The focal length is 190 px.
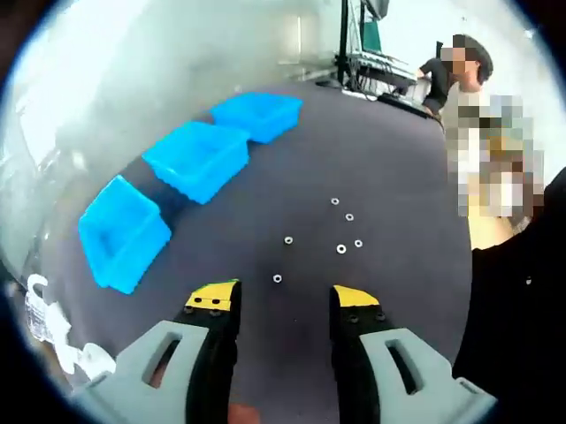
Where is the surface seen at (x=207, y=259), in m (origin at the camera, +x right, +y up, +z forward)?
(-0.091, -0.061, 0.191)

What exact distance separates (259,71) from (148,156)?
60.0 cm

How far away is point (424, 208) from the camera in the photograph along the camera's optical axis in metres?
0.23

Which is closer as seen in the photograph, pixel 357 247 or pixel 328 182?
pixel 357 247

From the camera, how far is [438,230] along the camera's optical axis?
0.660 ft

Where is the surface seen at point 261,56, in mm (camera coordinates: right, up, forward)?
(-108, 592, 574)

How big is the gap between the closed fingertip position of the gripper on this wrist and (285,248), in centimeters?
7.5

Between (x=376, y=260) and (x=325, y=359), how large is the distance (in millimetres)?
118

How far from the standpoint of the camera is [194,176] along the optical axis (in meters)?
0.21

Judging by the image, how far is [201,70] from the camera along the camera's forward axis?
408 millimetres

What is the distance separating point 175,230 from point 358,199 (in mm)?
248

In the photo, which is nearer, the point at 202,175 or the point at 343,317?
the point at 343,317

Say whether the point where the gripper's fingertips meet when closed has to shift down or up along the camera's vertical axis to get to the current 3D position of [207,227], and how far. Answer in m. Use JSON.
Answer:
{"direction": "up", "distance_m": 0.022}

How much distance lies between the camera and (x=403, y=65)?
18.44 inches

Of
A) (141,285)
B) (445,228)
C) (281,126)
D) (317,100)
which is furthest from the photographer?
(317,100)

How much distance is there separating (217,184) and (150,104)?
350 millimetres

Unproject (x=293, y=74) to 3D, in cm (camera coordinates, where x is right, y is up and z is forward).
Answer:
(2.5, 68.4, 82.1)

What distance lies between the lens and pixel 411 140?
35.4cm

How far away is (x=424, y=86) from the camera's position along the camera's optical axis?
1.50 meters

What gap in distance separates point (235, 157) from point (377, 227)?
0.708ft

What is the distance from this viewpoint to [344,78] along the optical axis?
0.70m

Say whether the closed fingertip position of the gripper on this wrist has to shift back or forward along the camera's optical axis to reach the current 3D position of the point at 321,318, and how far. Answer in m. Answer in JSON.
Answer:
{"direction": "forward", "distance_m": 0.026}

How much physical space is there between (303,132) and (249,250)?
262 mm

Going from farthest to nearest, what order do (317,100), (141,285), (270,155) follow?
(317,100) → (270,155) → (141,285)

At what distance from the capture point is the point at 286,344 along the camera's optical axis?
0.442 ft

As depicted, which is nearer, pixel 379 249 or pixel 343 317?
pixel 343 317

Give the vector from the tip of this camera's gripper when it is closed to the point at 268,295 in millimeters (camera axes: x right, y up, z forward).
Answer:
(-17, -37, 42)
